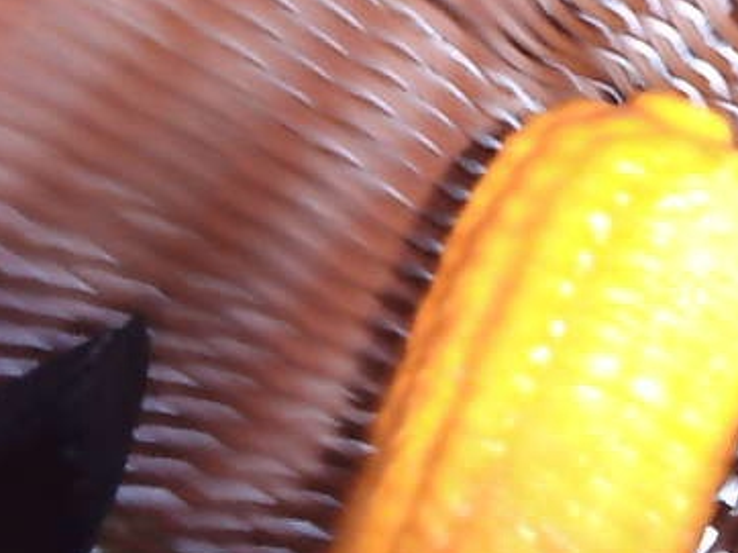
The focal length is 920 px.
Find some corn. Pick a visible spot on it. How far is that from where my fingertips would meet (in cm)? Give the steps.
Where the fingertips would meet: at (463, 345), depth ≈ 13.3 cm
Corn: at (582, 372), depth ≈ 8.7 cm
Ahead = object depth − fingertip depth = 8.7 − 13.3 = -4.6 cm
Right of the fingertips ≈ 1.1 cm
Down from the fingertips ≈ -0.7 cm
Straight-line distance = √(ahead² + right² + down²) = √((-4.6)² + 1.1² + (-0.7)²) = 4.8 cm
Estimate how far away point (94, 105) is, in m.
0.10
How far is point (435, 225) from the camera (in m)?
0.12
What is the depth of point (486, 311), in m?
0.09
